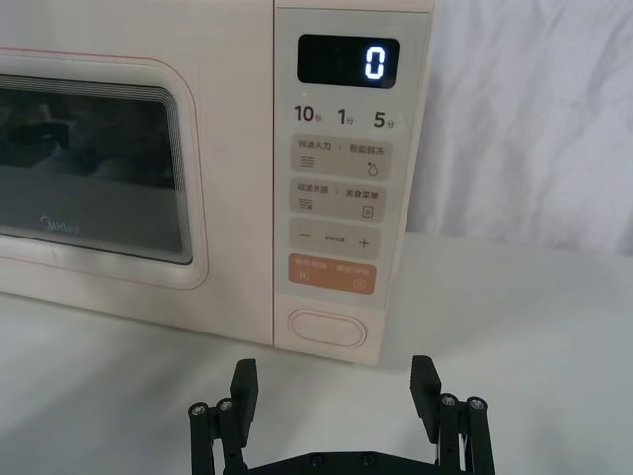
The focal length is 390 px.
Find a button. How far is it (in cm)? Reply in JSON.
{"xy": [327, 329], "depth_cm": 28.1}
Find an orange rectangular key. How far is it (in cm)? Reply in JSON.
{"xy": [332, 274], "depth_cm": 26.0}
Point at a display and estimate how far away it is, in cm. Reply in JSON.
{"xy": [348, 63], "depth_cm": 20.2}
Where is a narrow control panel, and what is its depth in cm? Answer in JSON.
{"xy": [341, 189], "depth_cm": 23.3}
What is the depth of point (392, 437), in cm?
25.2
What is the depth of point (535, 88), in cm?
51.2
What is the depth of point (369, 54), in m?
0.198
